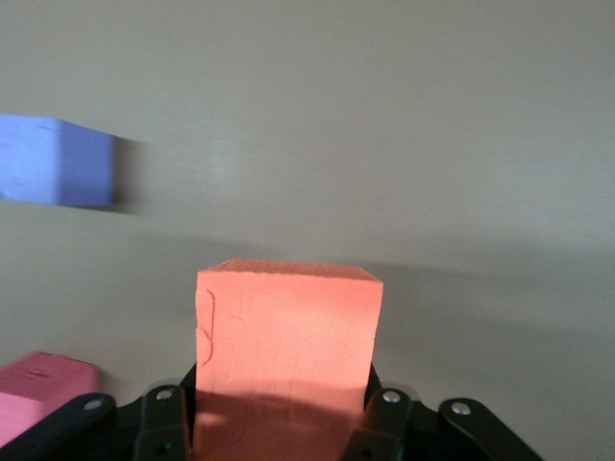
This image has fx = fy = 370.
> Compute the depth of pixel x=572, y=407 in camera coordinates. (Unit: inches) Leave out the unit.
11.1
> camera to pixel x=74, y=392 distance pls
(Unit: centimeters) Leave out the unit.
30.1
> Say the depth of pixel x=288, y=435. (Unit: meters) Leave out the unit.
0.120
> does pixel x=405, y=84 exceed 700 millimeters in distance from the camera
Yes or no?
No
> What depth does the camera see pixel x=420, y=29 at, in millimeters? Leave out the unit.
269
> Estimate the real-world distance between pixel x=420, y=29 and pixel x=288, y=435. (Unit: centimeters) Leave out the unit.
27.5
